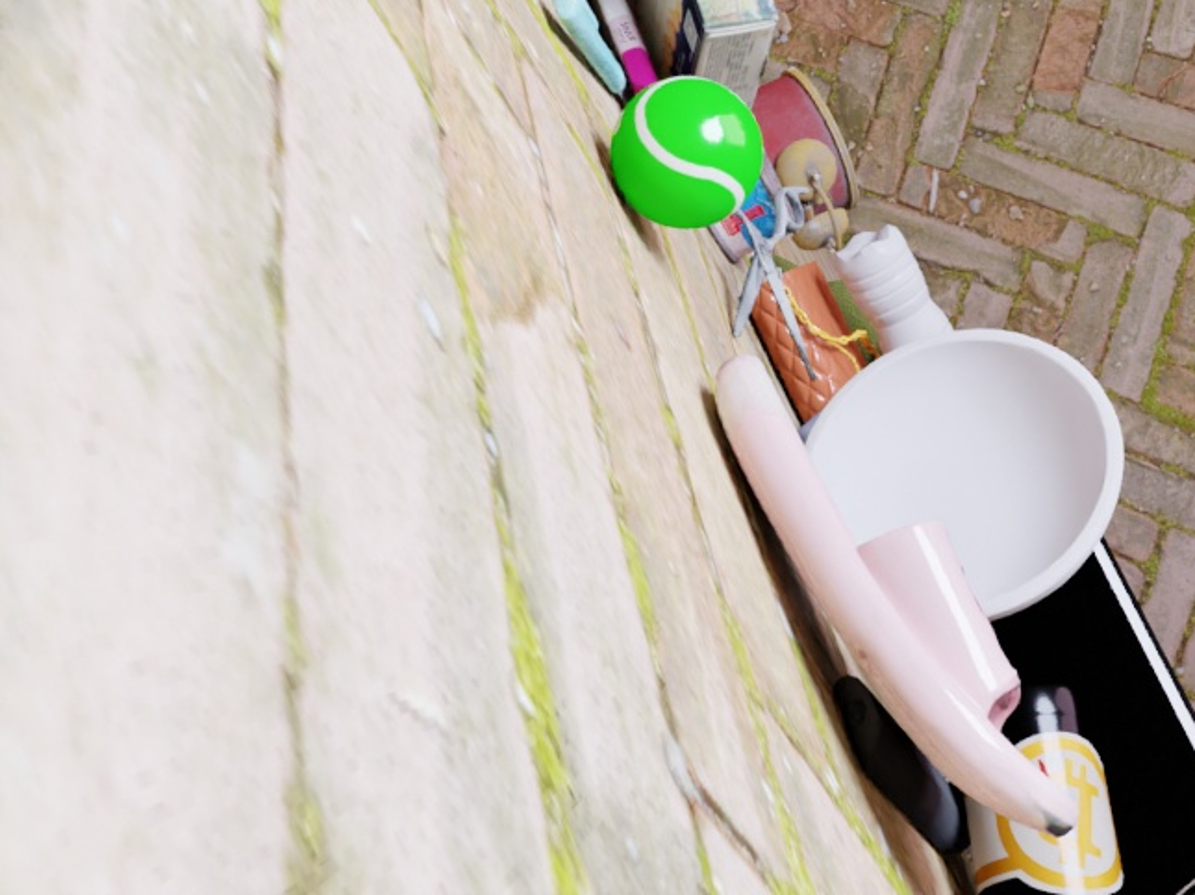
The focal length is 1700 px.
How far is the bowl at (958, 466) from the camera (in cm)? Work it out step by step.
Edge pixels: (839, 391), (1102, 540)
Actual size: about 13.7 cm
Size in the image = sqrt((1102 - 839)^2 + (540 - 391)^2) = 302 px
Depth = focal length * actual size / size in the image = 1700 * 13.7 / 302 = 77.1 cm
